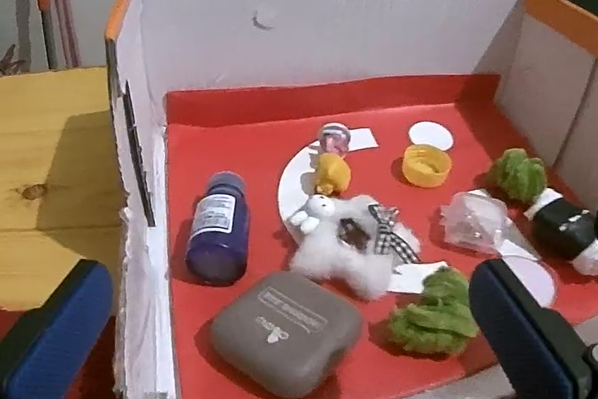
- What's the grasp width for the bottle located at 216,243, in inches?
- 1.0 in
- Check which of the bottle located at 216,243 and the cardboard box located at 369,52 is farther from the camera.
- the cardboard box
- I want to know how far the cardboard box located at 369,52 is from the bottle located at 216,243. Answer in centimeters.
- 17.4 cm
